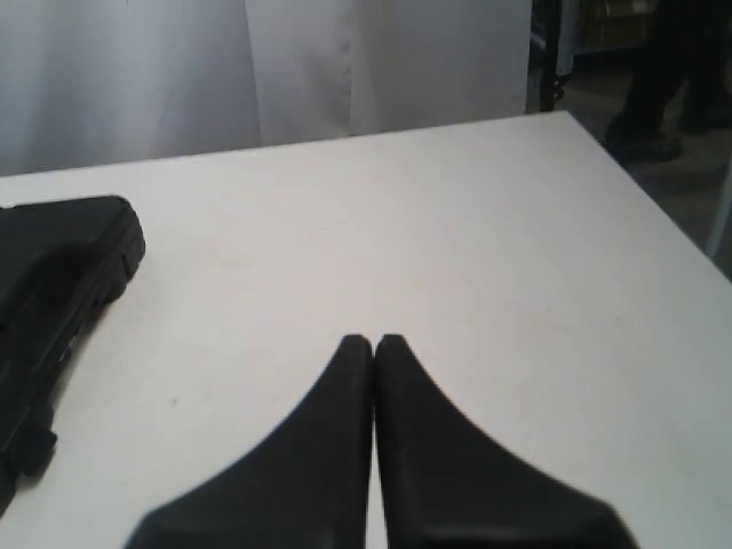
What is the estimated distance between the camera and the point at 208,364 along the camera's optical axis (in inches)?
15.33

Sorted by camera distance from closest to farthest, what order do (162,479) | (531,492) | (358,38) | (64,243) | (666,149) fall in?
(531,492), (162,479), (64,243), (358,38), (666,149)

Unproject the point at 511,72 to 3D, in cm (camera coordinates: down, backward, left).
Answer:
(-25.0, -79.1, -20.5)

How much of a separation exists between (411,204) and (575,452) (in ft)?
0.94

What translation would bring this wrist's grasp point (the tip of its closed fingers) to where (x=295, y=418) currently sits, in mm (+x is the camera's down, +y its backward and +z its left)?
(-9, 37, 12)

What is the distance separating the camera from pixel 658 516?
27.3 cm

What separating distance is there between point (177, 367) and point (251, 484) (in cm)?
35.0

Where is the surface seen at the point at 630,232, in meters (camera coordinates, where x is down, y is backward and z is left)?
(-0.015, -0.464, -0.218)

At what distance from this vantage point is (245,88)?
2.499ft

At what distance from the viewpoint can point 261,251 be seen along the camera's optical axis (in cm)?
49.9

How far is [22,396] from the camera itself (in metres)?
0.32

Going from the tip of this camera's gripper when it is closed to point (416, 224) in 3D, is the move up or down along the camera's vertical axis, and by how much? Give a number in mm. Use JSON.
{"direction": "up", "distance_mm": 58}

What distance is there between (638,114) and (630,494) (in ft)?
6.89

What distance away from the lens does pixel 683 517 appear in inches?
10.67

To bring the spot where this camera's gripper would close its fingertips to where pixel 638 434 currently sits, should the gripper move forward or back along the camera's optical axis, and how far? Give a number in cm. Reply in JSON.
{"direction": "forward", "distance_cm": 19.1}

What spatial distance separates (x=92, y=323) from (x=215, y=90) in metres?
0.42

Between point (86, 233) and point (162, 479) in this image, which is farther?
point (86, 233)

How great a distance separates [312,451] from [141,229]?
480mm

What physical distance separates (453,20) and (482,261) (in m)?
0.43

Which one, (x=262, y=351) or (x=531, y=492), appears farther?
(x=262, y=351)

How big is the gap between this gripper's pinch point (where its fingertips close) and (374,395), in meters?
0.02

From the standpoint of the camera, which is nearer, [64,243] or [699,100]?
[64,243]

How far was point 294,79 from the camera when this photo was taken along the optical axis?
759 millimetres

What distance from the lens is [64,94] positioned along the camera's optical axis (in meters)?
0.76

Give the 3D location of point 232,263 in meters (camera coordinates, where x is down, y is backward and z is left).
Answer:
(0.010, -0.487, 0.114)

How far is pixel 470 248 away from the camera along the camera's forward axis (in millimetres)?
469

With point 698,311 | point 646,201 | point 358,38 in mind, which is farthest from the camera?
point 358,38
